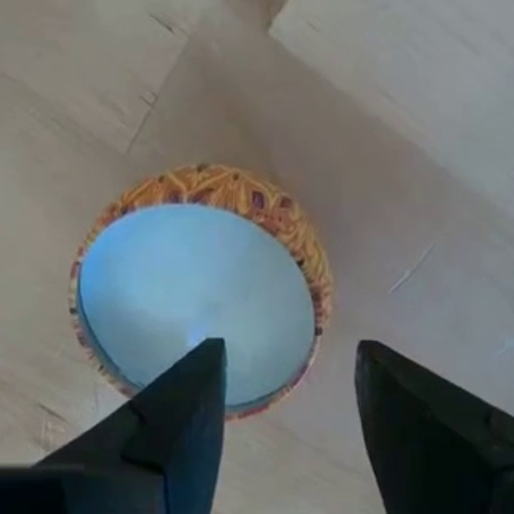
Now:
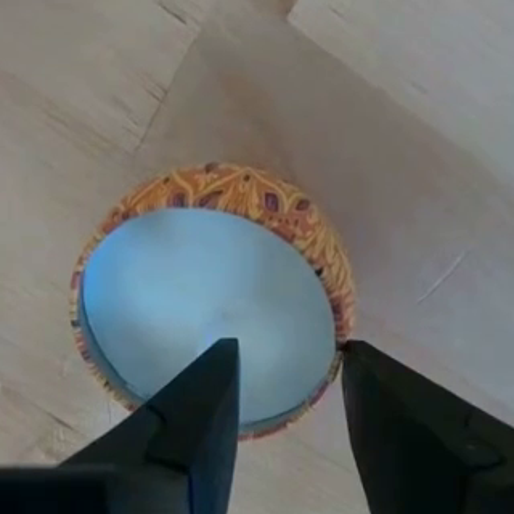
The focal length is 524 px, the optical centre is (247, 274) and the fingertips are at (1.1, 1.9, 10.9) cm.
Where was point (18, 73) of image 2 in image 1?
[16, 75]
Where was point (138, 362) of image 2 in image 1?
[131, 349]
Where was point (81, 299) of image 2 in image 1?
[78, 289]
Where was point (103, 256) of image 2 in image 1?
[101, 248]
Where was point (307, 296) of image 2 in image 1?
[289, 286]
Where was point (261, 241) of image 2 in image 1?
[248, 235]
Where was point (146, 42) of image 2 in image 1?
[138, 50]
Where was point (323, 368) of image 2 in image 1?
[303, 352]
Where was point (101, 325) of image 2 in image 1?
[97, 314]
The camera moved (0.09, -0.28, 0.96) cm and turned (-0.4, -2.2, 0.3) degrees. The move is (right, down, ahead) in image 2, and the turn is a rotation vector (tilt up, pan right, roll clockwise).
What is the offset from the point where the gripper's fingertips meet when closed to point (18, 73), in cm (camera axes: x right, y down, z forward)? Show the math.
In image 1: (16, 75)
Lens distortion: small
Corrected for the turn = (16, 75) rotated by (0.4, 2.2, -0.3) degrees = (38, 75)
Disparity in x = 38 - 18 = 20 px
Pixels from centre = 38 - 247 = -209 px
Depth = (focal length * move right - pixels from centre * move ahead) / disparity = (524 * 0.09 - (-209) * 0.96) / 20 = (47.16 - (-200.64)) / 20 = 247.8 / 20 = 12.4 cm
Right of the camera = (x - centre x) * depth / focal length = (18 - 247) * 12.4 / 524 = -5.4 cm
Down from the camera = (y - centre y) * depth / focal length = (73 - 274) * 12.4 / 524 = -4.8 cm
From the fingertips = (right, down, depth) - fingertips = (-5.4, -4.8, 12.4) - (1.1, 1.9, 10.9) = (-6.5, -6.7, 1.5) cm
Between the fingers? no
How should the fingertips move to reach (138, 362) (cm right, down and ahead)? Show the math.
In image 1: (131, 349)
Lens distortion: small
Corrected for the turn = (131, 349) rotated by (0.4, 2.2, -0.3) degrees = (152, 345)
Disparity in y = 345 - 362 = -17 px
Pixels from centre = 345 - 274 = 71 px
Depth = (focal length * move down - pixels from centre * move ahead) / disparity = (524 * (-0.28) - 71 * 0.96) / (-17) = (-146.72 - 68.16) / (-17) = -214.88 / (-17) = 12.6 cm
Right of the camera = (x - centre x) * depth / focal length = (138 - 247) * 12.6 / 524 = -2.6 cm
Down from the camera = (y - centre y) * depth / focal length = (362 - 274) * 12.6 / 524 = 2.1 cm
From the fingertips = (right, down, depth) - fingertips = (-2.6, 2.1, 12.6) - (1.1, 1.9, 10.9) = (-3.7, 0.2, 1.7) cm
Between the fingers? maybe
